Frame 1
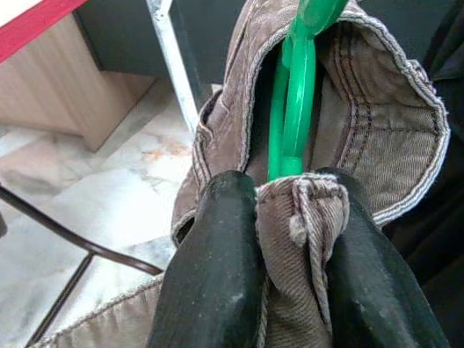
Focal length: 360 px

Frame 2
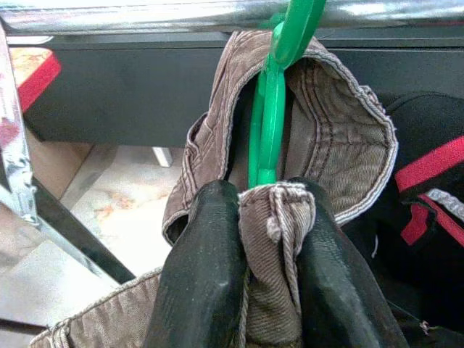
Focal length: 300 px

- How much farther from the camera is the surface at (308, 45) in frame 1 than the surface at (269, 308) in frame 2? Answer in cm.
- 2.6 centimeters.
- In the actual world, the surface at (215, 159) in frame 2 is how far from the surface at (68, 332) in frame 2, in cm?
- About 7.9 centimeters.
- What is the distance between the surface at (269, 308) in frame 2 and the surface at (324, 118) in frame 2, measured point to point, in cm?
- About 7.3 centimeters.
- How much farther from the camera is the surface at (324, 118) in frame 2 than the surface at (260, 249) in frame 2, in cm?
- About 4.8 centimeters.
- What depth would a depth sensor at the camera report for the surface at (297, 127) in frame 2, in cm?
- About 11.6 centimeters.
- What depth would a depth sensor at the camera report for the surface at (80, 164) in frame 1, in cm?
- About 110.5 centimeters.
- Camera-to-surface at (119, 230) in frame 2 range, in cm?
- About 92.2 centimeters.
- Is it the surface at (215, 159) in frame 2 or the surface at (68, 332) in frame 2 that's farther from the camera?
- The surface at (215, 159) in frame 2.
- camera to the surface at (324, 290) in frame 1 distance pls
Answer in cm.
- About 5.9 centimeters.
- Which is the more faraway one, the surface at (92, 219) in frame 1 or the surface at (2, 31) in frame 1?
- The surface at (92, 219) in frame 1.
